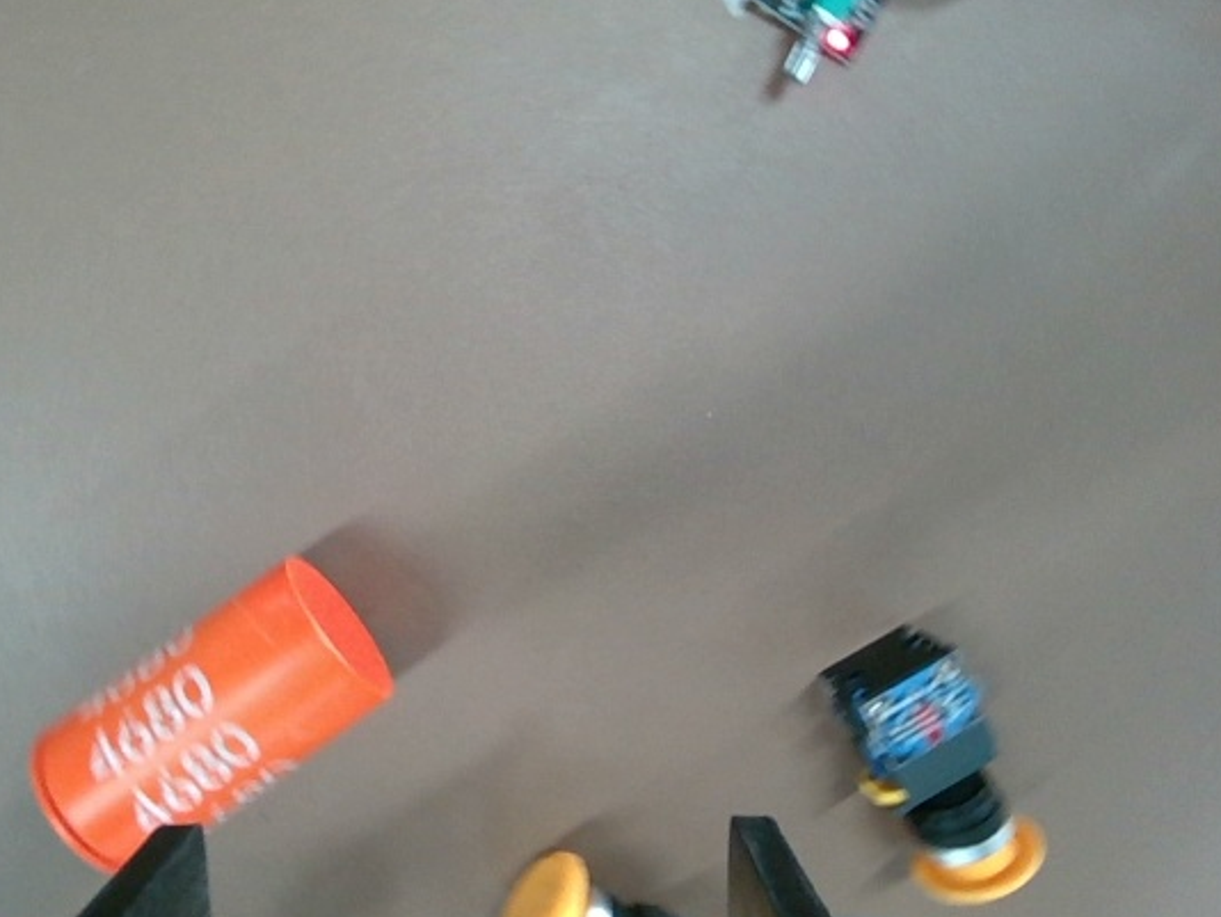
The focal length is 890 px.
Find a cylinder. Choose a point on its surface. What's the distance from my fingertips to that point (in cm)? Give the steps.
Where the fingertips would meet: at (473, 841), depth ≈ 16.4 cm
Cylinder: at (280, 668), depth ≈ 21.8 cm
Forward = object depth - fingertip depth = 21.8 - 16.4 = 5.4 cm
Right of the fingertips ≈ -5.1 cm
Down from the fingertips ≈ -2.2 cm
Total distance = sqrt(forward^2 + right^2 + down^2) = sqrt(5.4^2 + (-5.1)^2 + (-2.2)^2) = 7.7 cm
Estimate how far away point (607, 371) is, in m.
0.26
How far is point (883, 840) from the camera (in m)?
0.30
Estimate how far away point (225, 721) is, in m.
0.22
